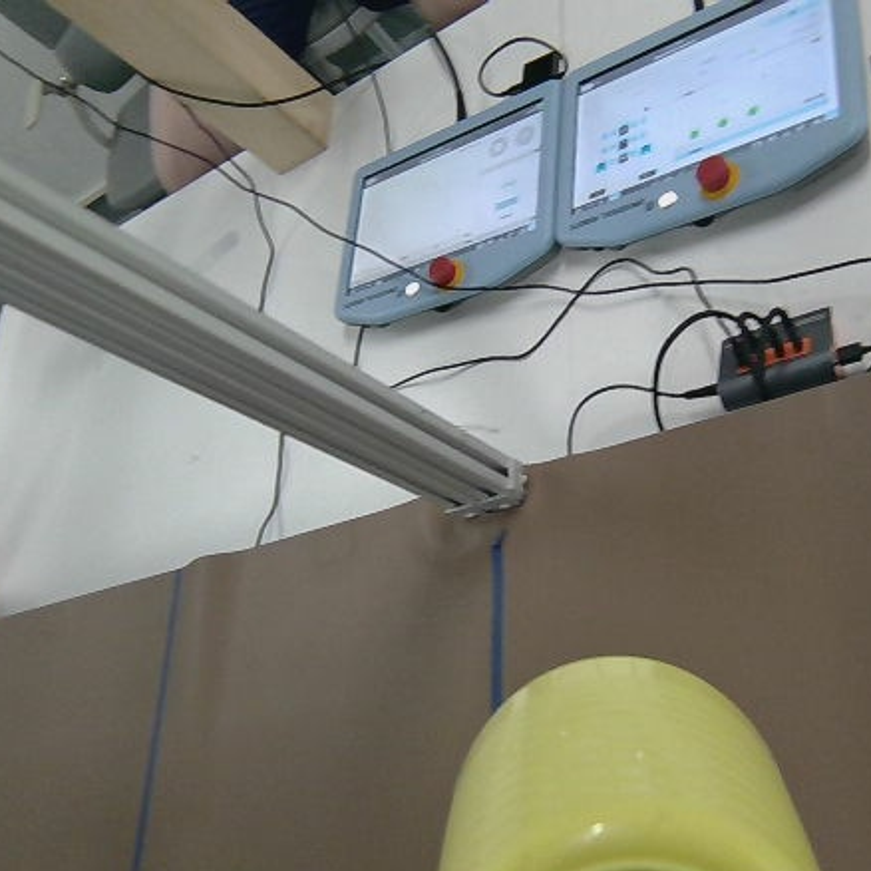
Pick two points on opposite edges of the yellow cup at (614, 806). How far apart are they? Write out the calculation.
True size ≈ 5.3 cm
Edge pixels: (452, 806), (792, 806)
Size in the image = 792 - 452 = 340 px
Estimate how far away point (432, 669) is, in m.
0.708
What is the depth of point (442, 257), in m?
0.950
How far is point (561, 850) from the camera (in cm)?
11.9
